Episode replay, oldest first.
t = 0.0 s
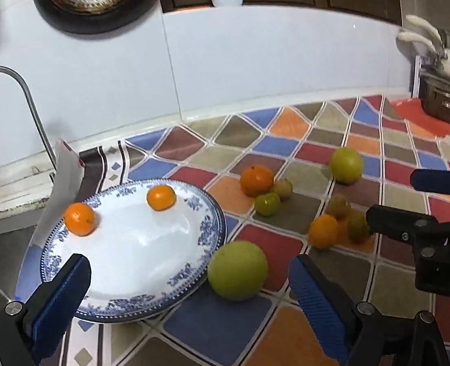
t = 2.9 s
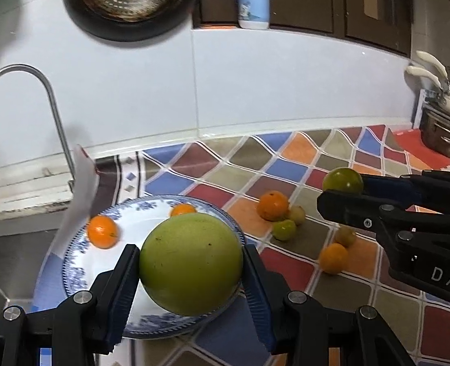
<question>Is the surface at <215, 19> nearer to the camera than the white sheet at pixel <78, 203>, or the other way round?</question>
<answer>white sheet at pixel <78, 203></answer>
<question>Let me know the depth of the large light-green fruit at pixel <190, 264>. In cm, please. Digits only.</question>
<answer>8.9</answer>
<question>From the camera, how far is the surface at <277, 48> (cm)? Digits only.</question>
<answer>43.0</answer>
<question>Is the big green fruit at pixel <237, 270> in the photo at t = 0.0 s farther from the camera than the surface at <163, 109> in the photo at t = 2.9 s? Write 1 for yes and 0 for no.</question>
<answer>0</answer>
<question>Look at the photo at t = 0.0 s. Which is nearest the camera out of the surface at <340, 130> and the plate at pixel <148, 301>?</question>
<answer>plate at pixel <148, 301></answer>
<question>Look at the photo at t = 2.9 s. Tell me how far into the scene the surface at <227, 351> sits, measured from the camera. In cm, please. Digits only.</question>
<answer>18.8</answer>
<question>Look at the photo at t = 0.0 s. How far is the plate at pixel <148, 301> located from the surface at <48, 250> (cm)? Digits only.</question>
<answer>15.4</answer>
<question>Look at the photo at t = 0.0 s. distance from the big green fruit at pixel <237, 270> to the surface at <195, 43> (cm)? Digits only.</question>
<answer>37.8</answer>
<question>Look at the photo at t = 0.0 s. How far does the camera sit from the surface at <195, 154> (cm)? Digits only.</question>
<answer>43.1</answer>
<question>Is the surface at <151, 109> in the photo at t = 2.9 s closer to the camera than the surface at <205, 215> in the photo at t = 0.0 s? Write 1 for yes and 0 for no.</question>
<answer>0</answer>
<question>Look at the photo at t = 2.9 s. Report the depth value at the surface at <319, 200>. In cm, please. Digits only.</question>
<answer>14.9</answer>
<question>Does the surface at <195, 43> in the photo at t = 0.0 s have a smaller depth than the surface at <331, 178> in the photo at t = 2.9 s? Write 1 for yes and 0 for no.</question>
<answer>0</answer>
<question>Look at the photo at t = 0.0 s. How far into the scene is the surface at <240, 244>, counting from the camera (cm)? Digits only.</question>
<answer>19.7</answer>
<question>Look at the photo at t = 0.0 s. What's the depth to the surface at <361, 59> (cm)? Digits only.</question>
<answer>50.6</answer>
